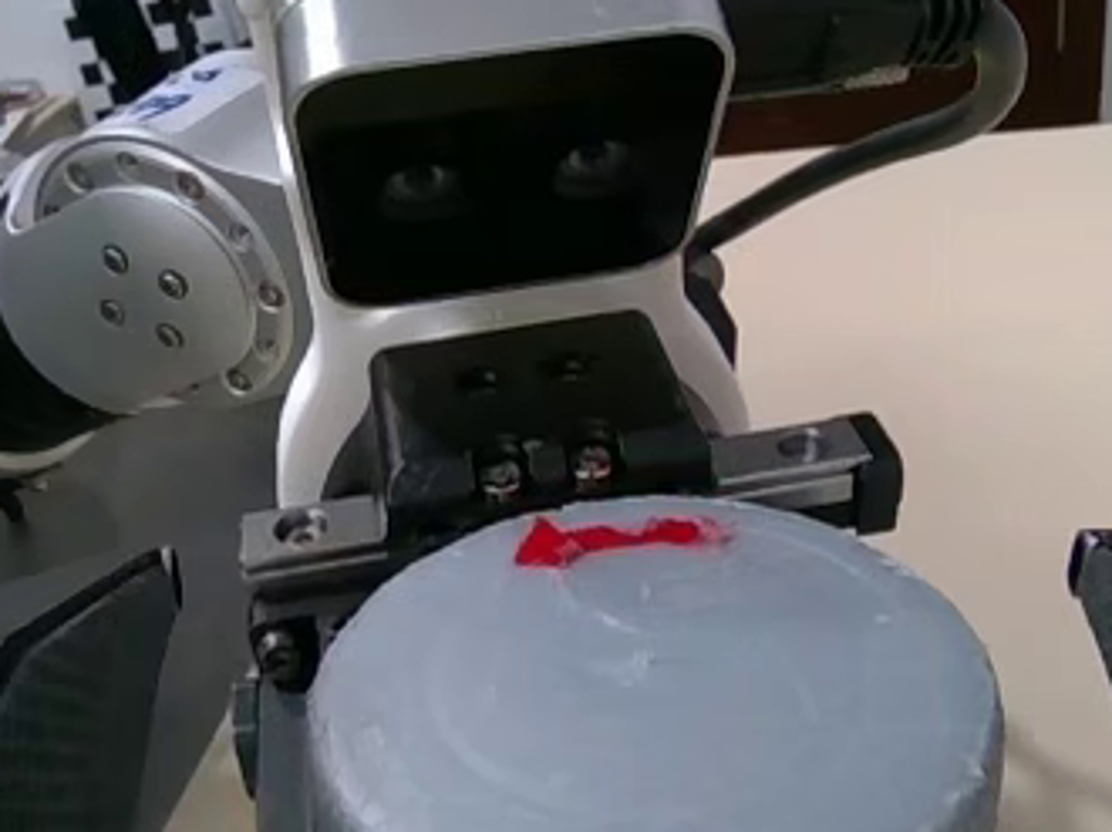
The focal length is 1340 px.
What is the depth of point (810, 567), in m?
0.098
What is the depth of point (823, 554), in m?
0.099
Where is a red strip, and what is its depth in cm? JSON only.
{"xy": [544, 550], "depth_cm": 10.3}
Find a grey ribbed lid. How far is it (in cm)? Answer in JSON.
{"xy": [652, 789], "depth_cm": 7.9}
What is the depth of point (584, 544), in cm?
10.4
